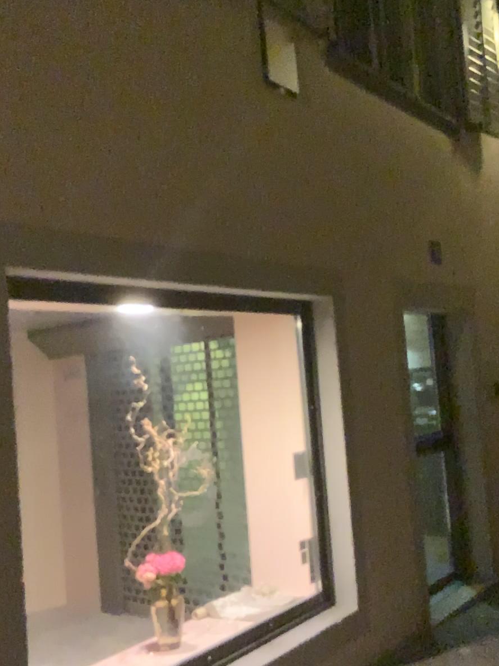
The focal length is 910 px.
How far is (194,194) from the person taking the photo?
13.2 feet

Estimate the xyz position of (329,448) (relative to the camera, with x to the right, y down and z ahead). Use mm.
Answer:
(436, 630, 4963)

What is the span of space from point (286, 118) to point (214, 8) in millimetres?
752

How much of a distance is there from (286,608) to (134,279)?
1.95 meters

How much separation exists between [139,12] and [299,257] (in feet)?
5.01

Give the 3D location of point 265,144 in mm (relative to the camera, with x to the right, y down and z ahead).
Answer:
(83, -962, 4618)

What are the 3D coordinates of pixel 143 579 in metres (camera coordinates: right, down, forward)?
(-0.49, 1.14, 4.20)

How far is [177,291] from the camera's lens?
4019 mm

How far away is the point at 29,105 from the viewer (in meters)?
3.16

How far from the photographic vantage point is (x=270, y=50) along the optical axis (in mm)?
4733

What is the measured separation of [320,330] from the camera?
4.92 m

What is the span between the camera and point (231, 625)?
4.26 meters

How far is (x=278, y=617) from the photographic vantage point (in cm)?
448

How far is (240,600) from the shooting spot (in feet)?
15.7

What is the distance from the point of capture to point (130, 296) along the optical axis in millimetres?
3808
